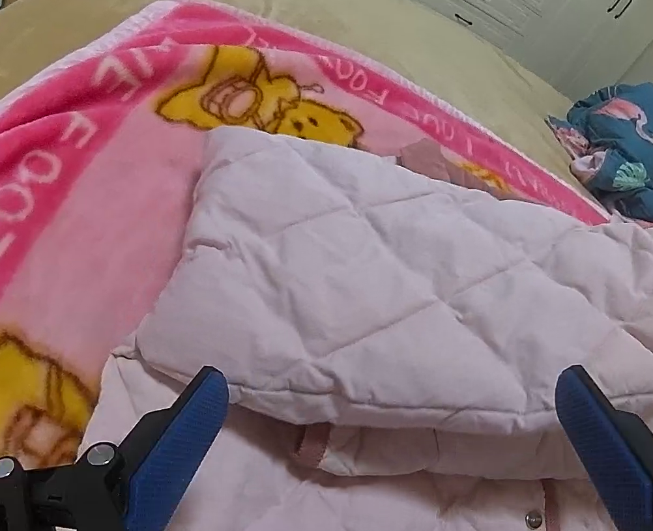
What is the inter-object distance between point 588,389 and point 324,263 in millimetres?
143

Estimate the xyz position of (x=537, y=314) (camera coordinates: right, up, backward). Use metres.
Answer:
(0.108, -0.026, -0.186)

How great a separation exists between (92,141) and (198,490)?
0.907 ft

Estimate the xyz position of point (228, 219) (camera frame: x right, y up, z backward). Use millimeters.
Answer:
(-56, 25, -221)

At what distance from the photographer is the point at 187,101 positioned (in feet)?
1.183

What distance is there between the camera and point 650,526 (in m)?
0.045

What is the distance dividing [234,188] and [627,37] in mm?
2971

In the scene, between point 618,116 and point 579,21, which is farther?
point 579,21

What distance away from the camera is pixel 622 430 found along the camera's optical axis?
6.7 centimetres

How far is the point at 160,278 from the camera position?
24.9cm

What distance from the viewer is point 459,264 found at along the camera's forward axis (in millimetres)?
207

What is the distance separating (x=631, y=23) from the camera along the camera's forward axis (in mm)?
1718

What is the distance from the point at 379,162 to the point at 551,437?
203 millimetres

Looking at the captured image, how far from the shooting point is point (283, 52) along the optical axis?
44.4 cm

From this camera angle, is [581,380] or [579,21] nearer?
[581,380]

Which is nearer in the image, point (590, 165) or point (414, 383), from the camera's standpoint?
point (414, 383)

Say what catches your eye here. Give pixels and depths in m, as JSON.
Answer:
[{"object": "jacket", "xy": [390, 289], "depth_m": 0.198}]

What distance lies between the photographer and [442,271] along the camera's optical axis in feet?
0.676
